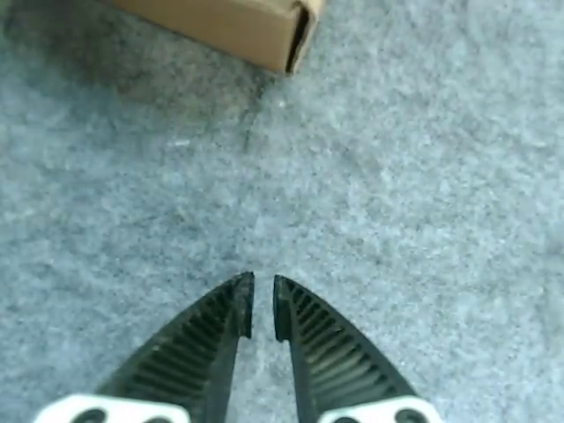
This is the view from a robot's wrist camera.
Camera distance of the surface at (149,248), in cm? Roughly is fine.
12 centimetres
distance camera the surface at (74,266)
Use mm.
121 millimetres
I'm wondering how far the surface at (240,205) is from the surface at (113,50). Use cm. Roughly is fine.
6 centimetres
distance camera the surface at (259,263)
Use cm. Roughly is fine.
13 centimetres
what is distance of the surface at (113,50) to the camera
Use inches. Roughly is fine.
5 inches
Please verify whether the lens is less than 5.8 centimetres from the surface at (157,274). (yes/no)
no
